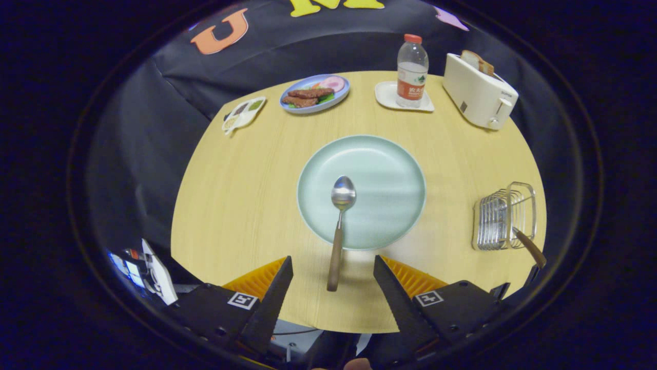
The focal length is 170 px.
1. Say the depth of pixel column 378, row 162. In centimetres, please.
~27 cm
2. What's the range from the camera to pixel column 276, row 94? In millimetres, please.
~479 mm
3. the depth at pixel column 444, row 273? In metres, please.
~0.18 m
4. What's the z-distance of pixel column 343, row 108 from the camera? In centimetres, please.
~37 cm
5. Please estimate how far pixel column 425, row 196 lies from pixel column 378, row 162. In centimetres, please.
~10 cm
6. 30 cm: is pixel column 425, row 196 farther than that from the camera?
nope
